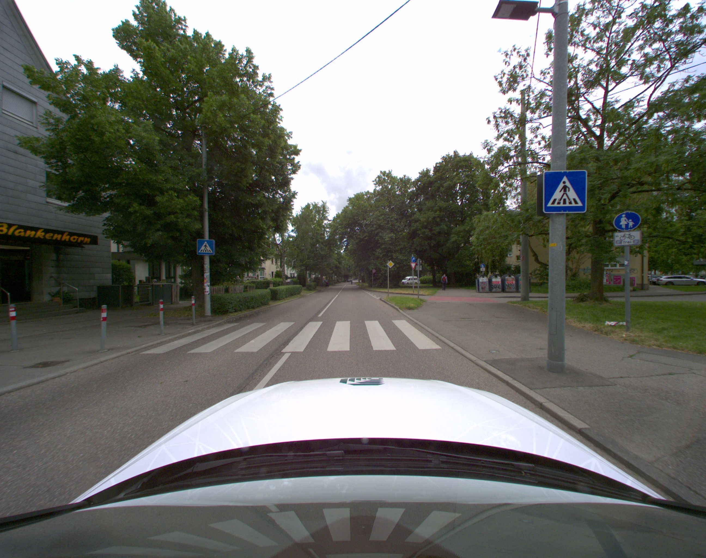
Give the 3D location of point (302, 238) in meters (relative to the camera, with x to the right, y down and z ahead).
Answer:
(-5.81, -4.02, 27.85)

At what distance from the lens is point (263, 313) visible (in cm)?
1237

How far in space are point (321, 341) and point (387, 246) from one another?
3397 centimetres

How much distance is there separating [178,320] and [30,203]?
7.75 m

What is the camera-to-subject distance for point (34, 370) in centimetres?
445

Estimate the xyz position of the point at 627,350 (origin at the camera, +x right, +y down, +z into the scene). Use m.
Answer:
(5.17, 1.38, 5.06)

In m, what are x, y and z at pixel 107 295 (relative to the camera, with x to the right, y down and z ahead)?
(-12.17, 0.88, 12.85)

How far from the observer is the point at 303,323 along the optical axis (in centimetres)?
929

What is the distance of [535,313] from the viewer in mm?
10049

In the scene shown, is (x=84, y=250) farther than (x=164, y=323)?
Yes

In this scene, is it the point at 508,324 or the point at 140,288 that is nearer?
the point at 508,324

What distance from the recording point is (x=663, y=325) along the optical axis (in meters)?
6.41

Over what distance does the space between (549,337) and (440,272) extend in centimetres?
4566

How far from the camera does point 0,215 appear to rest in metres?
9.45

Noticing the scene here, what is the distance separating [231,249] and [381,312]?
7.58 metres

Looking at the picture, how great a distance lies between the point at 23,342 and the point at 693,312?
19057 mm

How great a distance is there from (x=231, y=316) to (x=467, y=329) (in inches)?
363

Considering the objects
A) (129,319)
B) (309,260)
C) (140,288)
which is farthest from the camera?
(309,260)

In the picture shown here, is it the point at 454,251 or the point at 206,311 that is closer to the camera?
the point at 206,311

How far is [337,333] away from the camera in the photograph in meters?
7.52

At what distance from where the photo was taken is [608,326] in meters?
6.78

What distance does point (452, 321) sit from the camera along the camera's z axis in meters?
8.79

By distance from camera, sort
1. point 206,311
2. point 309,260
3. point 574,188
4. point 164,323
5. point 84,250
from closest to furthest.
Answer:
point 574,188, point 164,323, point 206,311, point 84,250, point 309,260
